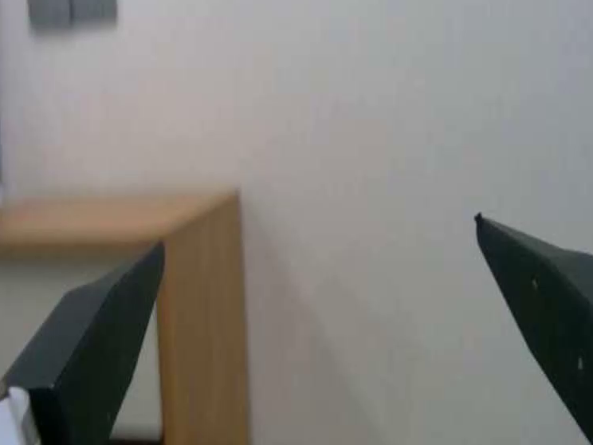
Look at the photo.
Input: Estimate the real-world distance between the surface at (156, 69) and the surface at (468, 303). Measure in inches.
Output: 25.5
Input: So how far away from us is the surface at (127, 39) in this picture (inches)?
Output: 27.9
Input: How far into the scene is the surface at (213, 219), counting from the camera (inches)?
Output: 21.2
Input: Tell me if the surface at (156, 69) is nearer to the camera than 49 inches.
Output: Yes.
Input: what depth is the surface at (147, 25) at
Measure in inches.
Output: 27.6
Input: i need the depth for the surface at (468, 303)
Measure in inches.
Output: 27.3
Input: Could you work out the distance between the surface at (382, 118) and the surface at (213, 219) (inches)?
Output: 12.7
